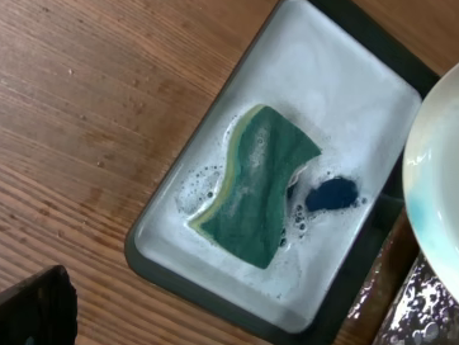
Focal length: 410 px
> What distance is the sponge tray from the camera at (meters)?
about 0.372 m
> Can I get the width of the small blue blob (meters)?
about 0.028 m
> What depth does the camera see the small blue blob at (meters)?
about 0.371 m
